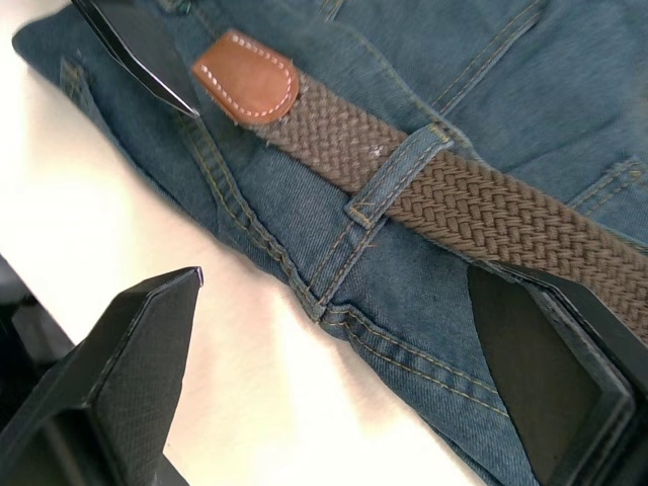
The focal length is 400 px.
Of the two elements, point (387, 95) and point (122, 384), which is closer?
point (122, 384)

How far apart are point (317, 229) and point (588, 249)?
3.66 inches

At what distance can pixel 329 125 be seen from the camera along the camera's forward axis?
15.1 cm

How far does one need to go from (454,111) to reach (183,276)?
0.130 m

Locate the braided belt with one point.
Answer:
(455, 198)

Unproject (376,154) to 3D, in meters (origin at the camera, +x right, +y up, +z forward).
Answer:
(0.020, 0.032, 0.149)

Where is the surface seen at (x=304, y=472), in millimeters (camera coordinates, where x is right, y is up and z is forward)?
(-8, -100, 169)

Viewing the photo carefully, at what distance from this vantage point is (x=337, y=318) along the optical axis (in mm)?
156

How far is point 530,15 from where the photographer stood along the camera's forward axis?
0.579 ft

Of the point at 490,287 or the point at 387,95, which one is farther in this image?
the point at 387,95

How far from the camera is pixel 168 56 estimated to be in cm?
14.8

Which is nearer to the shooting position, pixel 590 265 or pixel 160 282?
pixel 160 282

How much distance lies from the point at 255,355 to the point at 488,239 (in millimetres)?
110

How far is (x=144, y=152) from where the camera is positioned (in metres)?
0.182

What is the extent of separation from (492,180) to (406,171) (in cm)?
3.0

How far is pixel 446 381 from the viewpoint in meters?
0.146

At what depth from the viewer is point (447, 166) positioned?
0.143m

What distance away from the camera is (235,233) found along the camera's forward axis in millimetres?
166
